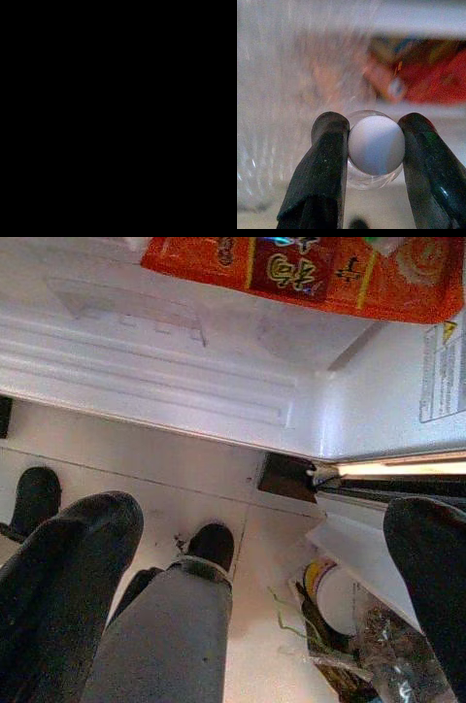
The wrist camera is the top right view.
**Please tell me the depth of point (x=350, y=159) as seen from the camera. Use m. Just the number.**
0.086

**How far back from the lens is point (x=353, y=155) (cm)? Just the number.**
8.5

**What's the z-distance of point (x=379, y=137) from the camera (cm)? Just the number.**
8.6

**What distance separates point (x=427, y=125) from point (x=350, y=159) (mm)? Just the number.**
36

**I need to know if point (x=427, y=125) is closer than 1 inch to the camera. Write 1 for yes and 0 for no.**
0

